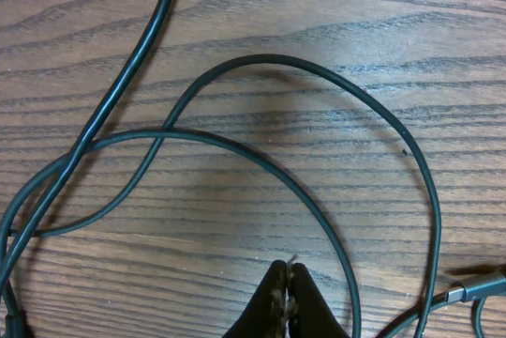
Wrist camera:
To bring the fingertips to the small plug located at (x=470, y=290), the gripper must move 8.3 centimetres right, 3.8 centimetres down and 2.9 centimetres forward.
